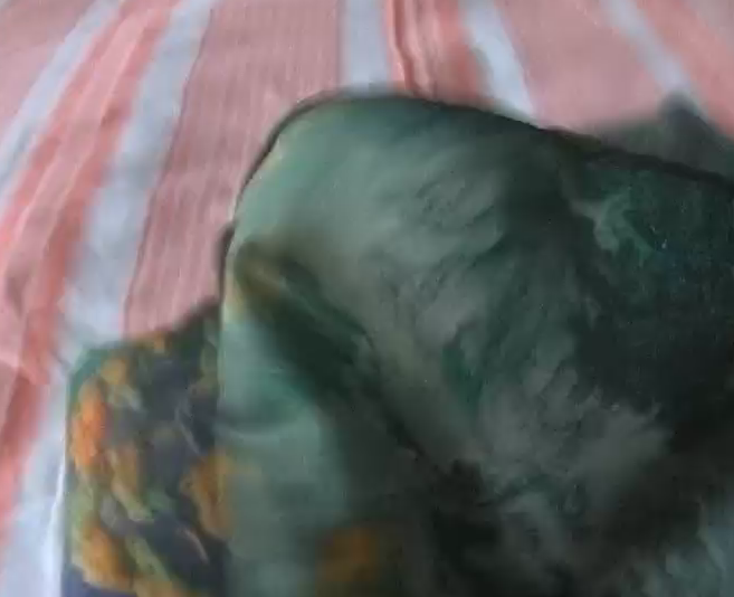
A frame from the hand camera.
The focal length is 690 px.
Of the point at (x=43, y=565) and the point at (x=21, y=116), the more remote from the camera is the point at (x=21, y=116).
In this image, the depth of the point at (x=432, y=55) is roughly 386 millimetres.
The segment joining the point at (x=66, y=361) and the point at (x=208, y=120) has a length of 151 millimetres.
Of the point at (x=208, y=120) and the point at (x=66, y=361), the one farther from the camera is the point at (x=208, y=120).
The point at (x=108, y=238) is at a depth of 281 millimetres.
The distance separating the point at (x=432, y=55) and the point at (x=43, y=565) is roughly 330 millimetres.
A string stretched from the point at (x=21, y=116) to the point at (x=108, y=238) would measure 145 millimetres.
